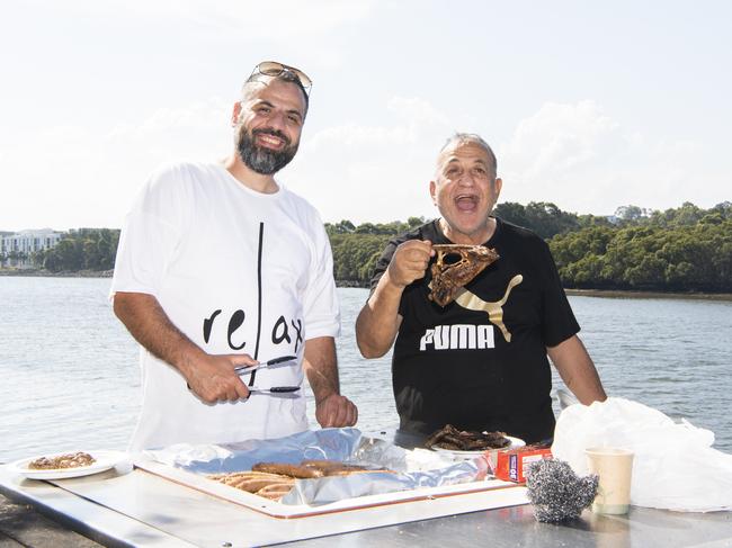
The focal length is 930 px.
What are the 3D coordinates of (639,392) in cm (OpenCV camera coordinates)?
(760, 329, 2581)

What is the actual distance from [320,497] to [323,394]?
136 centimetres

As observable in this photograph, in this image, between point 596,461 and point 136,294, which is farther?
point 136,294

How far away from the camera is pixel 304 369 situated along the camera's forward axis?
3.76 m

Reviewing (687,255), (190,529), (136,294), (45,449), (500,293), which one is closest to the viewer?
(190,529)

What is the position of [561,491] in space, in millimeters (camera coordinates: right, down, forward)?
(452, 503, 2146)

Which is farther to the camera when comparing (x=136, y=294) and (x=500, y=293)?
(x=500, y=293)

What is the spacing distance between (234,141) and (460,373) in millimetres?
1283

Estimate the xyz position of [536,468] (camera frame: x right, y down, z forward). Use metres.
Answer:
(0.41, 0.47, 2.23)

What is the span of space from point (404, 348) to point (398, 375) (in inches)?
4.8

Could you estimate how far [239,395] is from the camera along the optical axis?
2.78 m

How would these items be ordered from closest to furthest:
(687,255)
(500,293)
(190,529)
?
(190,529)
(500,293)
(687,255)

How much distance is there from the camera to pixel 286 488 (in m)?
2.34

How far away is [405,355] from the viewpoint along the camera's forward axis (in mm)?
3914

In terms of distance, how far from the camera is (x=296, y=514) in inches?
82.6

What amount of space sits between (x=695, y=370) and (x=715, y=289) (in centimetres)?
3831

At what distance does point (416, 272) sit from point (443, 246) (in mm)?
318

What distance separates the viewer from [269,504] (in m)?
2.16

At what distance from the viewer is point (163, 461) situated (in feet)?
8.70

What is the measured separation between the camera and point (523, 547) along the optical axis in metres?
1.97

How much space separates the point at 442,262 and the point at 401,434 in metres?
0.77

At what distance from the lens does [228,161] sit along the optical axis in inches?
145

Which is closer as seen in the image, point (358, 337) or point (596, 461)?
point (596, 461)
